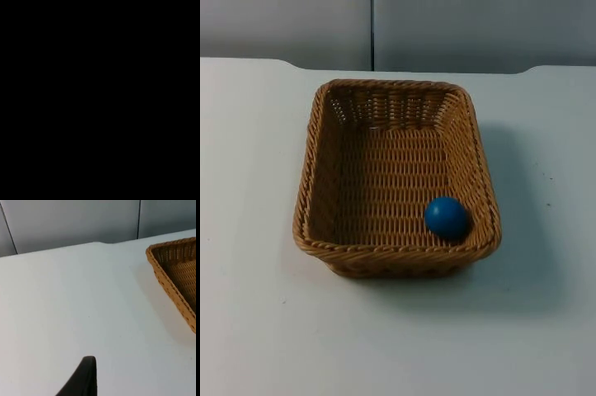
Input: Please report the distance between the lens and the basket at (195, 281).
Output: approximately 0.620 m
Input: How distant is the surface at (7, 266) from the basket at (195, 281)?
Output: approximately 0.515 m
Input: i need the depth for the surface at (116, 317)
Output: approximately 0.555 m
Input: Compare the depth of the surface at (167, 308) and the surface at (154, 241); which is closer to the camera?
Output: the surface at (167, 308)
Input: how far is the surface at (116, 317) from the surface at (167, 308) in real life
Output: approximately 0.118 m
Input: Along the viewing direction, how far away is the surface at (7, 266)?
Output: approximately 0.730 m
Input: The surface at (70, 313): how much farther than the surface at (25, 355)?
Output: approximately 0.078 m
